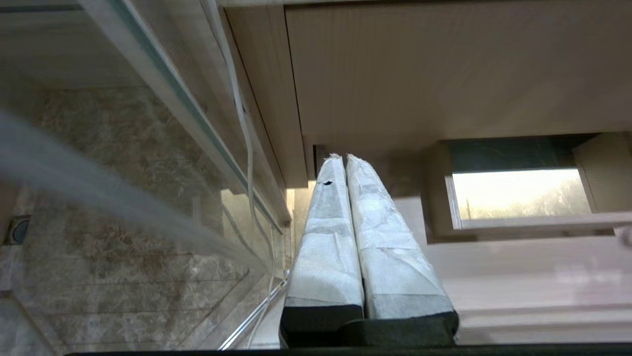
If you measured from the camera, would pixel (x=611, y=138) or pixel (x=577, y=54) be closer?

Pixel (x=577, y=54).

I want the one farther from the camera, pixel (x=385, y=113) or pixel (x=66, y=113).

Pixel (x=66, y=113).

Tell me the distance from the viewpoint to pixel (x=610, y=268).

Around 70.6 centimetres.

